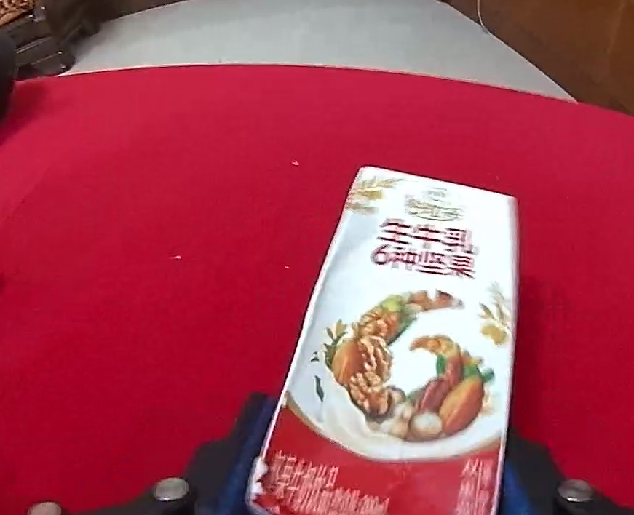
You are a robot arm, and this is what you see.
Prompt: Which one is closer up, the spot at pixel (48, 323) or the spot at pixel (605, 137)?
Response: The spot at pixel (48, 323).

Prompt: From the camera's point of view, is the spot at pixel (204, 22) more than 280 centimetres away? Write 1 for yes and 0 for no.
Response: 0

Prompt: the depth at the spot at pixel (86, 31)?
Response: 184.8 centimetres.

Prompt: For this image, determine the depth of the spot at pixel (340, 25).
Response: 163.0 centimetres.

